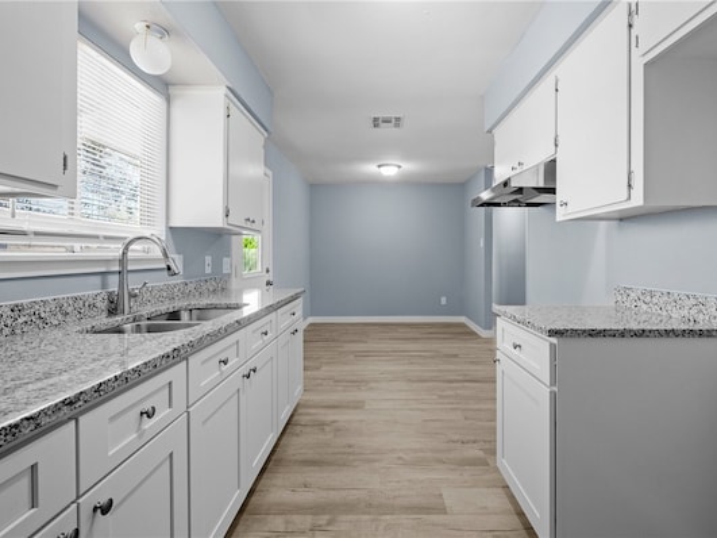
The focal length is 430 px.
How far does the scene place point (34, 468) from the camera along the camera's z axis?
0.72 metres

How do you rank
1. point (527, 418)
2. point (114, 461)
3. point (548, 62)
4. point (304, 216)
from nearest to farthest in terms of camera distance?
1. point (114, 461)
2. point (527, 418)
3. point (548, 62)
4. point (304, 216)

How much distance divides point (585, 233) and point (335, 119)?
2.65 metres

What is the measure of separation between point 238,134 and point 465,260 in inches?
209

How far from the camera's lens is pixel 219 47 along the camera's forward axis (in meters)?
2.39

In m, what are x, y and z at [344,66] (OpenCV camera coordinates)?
(-0.09, -1.45, 3.10)

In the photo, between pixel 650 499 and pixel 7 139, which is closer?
pixel 7 139

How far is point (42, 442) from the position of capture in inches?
28.7

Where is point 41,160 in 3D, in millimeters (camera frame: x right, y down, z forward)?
(-808, -278, 1138)

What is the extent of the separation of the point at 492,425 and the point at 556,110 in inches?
78.9

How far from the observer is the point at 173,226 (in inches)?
101

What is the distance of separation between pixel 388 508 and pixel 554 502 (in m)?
0.77

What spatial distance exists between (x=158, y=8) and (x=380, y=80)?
186 centimetres

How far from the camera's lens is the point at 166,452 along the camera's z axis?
1.17 metres

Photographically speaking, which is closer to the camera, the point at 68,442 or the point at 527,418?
the point at 68,442

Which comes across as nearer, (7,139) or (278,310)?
(7,139)

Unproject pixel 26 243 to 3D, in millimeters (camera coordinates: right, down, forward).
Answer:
(-1113, -84, 1500)

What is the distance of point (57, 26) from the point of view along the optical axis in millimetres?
1188

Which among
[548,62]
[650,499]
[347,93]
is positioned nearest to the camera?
[650,499]

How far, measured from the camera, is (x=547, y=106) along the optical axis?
7.33 feet

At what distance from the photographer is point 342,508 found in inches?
76.5

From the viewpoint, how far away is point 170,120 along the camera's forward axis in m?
2.56

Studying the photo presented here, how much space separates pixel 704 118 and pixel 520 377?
1166 millimetres
